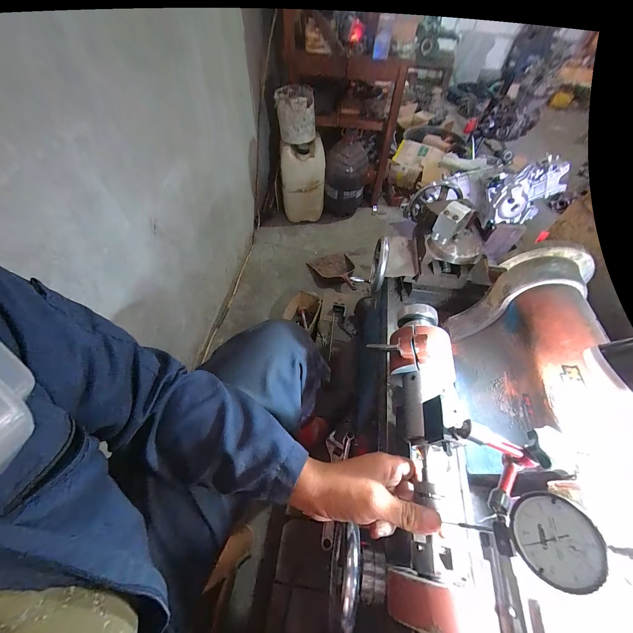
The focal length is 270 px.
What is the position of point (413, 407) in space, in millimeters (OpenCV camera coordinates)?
(118, 112, 335)

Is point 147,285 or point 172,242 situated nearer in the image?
point 147,285

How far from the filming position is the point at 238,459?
296mm

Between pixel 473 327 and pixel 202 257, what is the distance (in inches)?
39.61

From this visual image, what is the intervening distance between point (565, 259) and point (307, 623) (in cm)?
92.7

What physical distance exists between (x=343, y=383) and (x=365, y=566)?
0.742 metres

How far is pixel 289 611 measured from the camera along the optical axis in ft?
2.138

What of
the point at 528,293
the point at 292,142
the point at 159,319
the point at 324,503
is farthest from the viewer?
the point at 292,142

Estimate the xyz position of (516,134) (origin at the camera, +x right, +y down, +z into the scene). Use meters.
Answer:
(1.404, -1.280, 1.919)

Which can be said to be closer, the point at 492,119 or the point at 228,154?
the point at 228,154

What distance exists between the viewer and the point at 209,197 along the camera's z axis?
3.313ft

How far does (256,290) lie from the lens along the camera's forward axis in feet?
4.664

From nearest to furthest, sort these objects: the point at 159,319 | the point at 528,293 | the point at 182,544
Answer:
the point at 182,544, the point at 528,293, the point at 159,319

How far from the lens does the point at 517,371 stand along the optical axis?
1.373ft

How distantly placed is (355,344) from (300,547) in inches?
25.36

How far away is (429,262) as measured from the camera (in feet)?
2.036

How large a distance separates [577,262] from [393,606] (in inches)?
20.02

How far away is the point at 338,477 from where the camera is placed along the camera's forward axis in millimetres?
282

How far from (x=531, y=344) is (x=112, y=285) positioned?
88.2 cm

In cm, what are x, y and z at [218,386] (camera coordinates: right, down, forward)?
(-12.7, 9.1, 35.3)

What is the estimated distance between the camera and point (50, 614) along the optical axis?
17.5 cm

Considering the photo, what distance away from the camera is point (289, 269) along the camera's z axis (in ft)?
4.985

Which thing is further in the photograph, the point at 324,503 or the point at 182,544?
the point at 182,544
